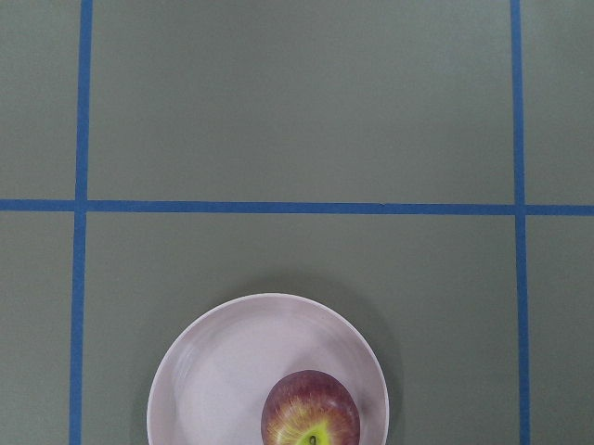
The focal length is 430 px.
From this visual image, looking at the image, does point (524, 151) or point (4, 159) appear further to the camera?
point (524, 151)

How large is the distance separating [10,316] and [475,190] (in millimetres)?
431

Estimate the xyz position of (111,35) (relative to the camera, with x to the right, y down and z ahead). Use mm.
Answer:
(-167, -170, 387)

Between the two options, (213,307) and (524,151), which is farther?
(524,151)

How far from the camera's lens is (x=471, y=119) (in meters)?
0.409

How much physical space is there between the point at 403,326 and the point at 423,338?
0.022m

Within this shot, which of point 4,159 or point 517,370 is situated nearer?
point 4,159

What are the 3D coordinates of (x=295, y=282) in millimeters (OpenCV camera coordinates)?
(-1, 53, 390)

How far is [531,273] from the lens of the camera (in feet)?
1.333

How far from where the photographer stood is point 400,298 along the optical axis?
396 mm

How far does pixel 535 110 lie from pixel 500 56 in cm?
6.2

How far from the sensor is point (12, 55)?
14.92 inches

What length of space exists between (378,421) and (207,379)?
15.1cm

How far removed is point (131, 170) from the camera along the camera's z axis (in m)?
0.383

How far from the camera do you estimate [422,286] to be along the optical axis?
0.398 metres

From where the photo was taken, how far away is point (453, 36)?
41.1 centimetres

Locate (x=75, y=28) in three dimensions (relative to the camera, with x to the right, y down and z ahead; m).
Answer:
(-0.198, -0.176, 0.384)

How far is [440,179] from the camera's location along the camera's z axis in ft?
1.325

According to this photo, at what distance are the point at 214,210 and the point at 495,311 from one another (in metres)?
0.276

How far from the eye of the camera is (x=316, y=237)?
39.3 centimetres

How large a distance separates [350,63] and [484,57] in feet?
0.430
